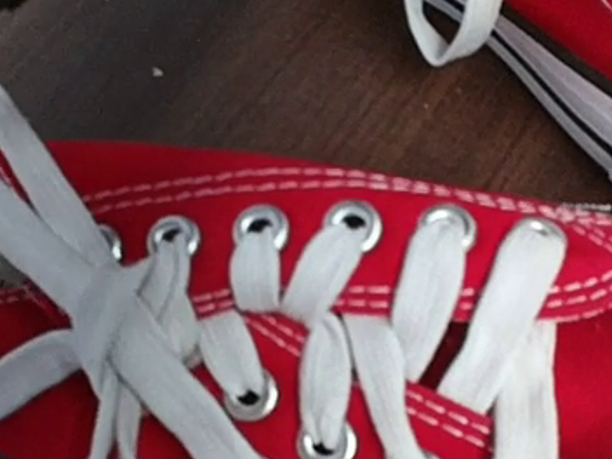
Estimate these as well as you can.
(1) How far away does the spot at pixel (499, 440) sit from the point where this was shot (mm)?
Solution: About 82 mm.
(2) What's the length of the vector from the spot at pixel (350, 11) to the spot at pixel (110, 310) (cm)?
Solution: About 13.6 cm.
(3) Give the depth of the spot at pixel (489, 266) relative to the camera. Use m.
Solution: About 0.092 m.
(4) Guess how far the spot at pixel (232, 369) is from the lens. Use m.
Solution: About 0.094 m.
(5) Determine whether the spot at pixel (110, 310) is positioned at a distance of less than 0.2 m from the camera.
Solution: Yes.
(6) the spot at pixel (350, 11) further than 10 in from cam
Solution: No.
